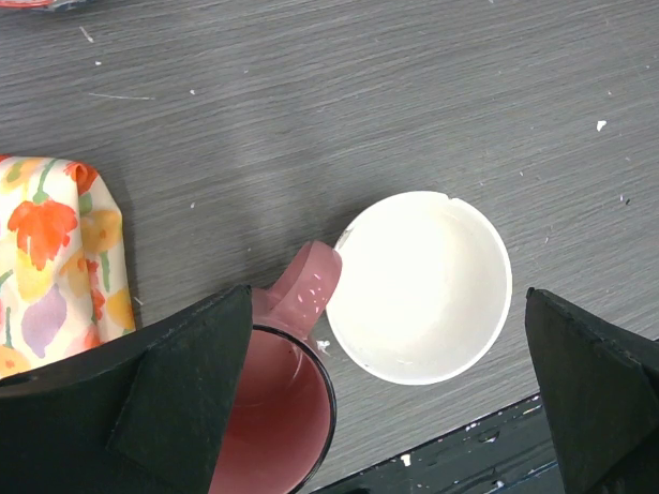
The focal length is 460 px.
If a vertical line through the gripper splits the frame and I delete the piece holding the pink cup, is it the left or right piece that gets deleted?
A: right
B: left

B

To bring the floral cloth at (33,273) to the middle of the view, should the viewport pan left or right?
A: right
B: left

B

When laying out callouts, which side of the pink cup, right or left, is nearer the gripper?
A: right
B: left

A

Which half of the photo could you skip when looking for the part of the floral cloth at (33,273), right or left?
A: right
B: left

A

